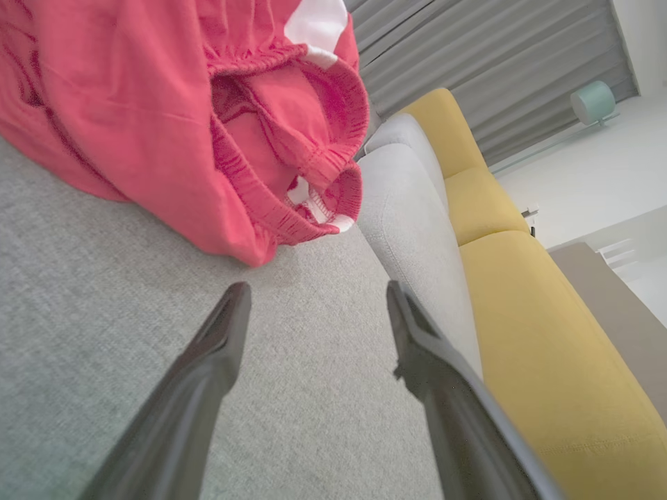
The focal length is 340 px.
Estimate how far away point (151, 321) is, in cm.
13.9
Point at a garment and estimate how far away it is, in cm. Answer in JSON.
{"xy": [163, 118], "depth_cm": 12.4}
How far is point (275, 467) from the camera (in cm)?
16.1
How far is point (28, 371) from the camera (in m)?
0.103
